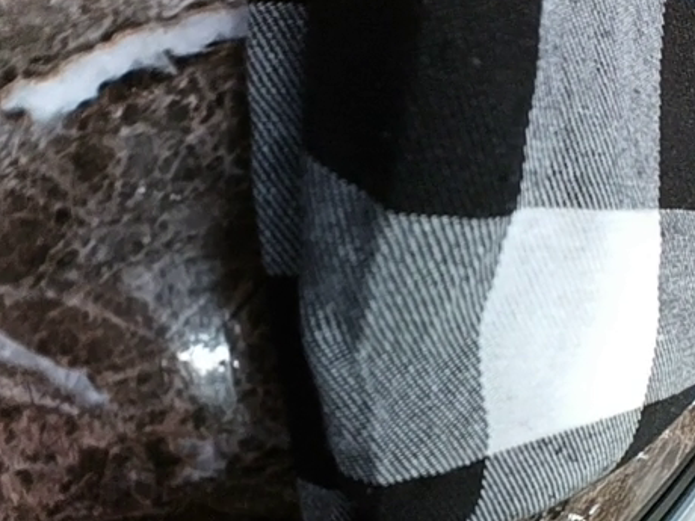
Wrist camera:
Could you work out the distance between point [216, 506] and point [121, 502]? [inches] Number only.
0.6

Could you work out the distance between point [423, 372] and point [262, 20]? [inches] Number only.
2.0

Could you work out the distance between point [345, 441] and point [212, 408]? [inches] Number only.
0.9

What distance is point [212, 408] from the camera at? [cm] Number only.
7.4

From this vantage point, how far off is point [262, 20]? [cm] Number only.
6.2

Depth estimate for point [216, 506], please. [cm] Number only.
7.7

